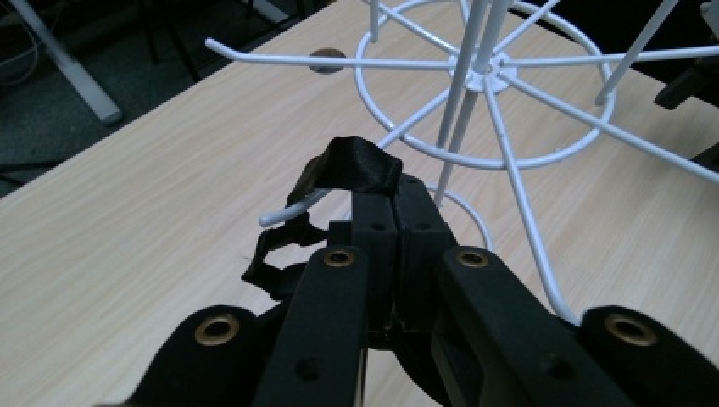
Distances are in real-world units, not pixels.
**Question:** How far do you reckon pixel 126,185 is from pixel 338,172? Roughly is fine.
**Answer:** 13in.

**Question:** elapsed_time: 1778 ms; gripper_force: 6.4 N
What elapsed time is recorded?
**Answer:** The recorded elapsed time is 1778 ms.

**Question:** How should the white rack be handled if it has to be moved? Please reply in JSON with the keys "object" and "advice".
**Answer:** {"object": "white rack", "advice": "Hold it by the central post rather than by the thin arms, keep it upright, and make sure nothing is caught on the arms before lifting."}

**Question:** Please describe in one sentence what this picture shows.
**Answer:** A black robotic gripper holds a piece of black fabric at the end of an arm of a white wire rack standing on a light wooden table.

